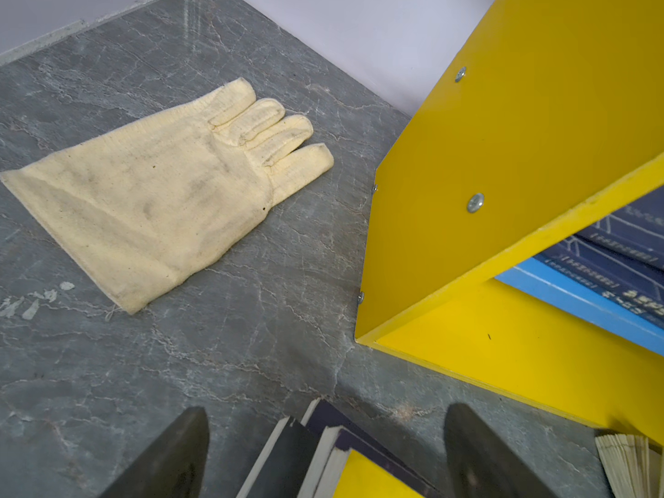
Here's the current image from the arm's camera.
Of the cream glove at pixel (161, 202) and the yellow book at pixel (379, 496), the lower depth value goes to the yellow book.
